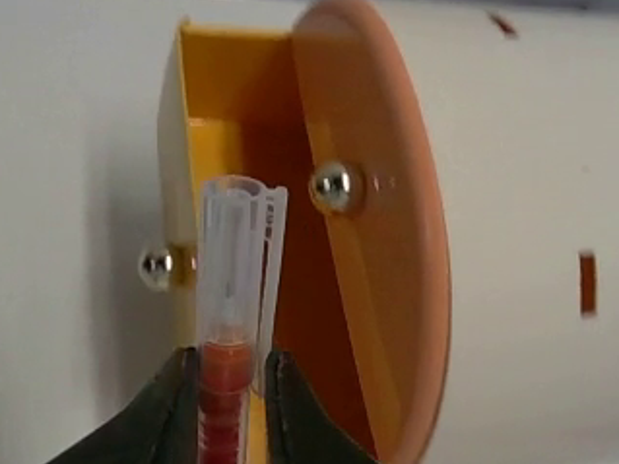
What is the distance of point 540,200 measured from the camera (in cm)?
27.3

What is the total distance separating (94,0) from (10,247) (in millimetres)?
216

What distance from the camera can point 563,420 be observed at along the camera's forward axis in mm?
292

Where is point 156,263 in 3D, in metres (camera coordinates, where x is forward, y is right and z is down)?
(0.340, -0.069, 0.014)

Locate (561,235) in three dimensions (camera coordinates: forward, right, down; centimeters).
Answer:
(27.3, 8.9, 0.2)

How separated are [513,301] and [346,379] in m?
0.09

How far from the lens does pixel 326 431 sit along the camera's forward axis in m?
0.10

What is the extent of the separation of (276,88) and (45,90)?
213 mm

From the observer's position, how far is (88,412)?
438mm

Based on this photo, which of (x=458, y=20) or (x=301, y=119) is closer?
(x=458, y=20)

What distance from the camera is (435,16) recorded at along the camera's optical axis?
316mm

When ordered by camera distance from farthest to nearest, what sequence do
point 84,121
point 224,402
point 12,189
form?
point 84,121
point 12,189
point 224,402

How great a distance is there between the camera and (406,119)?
0.898ft

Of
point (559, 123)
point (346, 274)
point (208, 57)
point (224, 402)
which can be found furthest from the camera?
point (208, 57)

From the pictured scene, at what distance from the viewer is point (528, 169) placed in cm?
27.6

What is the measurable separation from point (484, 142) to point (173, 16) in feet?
1.26

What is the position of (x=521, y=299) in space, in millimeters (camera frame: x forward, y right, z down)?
(265, 72, 24)

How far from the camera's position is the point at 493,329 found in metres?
0.26

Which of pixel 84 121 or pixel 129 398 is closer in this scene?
pixel 129 398

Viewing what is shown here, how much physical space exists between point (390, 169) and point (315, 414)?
0.591ft

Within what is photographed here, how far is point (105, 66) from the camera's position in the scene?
55.4cm

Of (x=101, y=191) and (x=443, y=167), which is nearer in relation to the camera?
(x=443, y=167)

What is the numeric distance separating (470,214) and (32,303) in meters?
0.30
